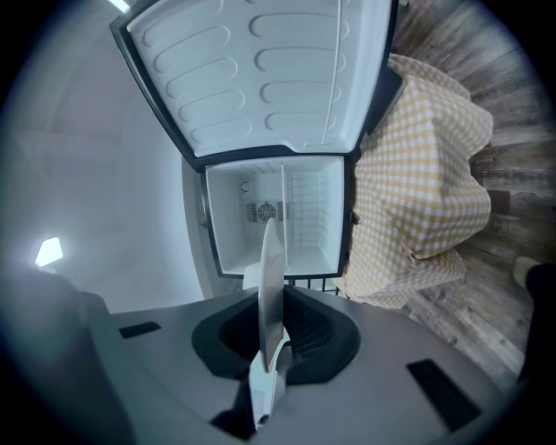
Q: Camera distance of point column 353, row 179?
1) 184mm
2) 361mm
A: 2
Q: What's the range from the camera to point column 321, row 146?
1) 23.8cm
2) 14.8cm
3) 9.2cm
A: 1
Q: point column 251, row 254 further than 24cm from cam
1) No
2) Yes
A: 2
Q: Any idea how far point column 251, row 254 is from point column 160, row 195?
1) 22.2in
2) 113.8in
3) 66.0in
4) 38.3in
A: 3
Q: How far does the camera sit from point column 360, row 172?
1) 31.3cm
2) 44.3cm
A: 1
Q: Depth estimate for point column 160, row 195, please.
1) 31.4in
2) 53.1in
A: 2
